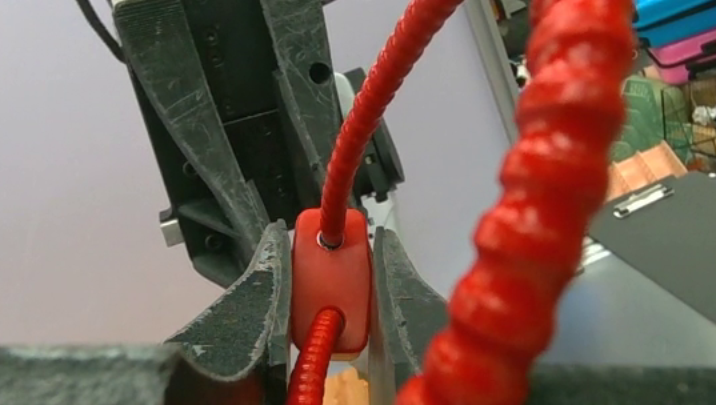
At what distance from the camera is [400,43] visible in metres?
0.08

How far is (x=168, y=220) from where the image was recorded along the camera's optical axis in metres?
0.22

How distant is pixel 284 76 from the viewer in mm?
190

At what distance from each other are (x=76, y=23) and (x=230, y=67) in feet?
2.06

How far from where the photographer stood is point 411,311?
0.304ft

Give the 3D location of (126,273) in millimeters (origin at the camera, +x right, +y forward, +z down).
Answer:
(-345, 852, 105)

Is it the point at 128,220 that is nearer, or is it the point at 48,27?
the point at 48,27

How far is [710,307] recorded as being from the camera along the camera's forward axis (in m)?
0.72

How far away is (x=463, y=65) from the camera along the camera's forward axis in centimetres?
79.3

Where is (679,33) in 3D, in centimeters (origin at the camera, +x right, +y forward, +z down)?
(140.7, 250.7, -74.1)

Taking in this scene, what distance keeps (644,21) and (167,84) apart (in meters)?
2.78

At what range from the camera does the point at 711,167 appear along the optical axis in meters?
2.11

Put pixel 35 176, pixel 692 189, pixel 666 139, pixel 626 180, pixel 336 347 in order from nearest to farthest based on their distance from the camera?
1. pixel 336 347
2. pixel 35 176
3. pixel 692 189
4. pixel 626 180
5. pixel 666 139

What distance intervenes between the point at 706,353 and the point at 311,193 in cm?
64.7

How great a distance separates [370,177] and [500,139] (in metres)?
0.35

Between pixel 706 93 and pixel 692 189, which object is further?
pixel 706 93

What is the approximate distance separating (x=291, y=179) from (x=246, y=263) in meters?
0.04

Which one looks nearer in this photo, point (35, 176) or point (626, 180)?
point (35, 176)

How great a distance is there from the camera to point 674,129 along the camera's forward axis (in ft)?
7.09

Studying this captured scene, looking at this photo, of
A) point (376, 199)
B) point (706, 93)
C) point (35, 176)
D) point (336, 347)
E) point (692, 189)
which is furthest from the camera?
point (706, 93)

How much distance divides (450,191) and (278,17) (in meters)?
0.70

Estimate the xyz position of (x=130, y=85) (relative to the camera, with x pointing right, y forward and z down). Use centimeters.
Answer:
(-30.4, 75.2, -15.6)

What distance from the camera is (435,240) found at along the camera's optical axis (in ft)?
2.95
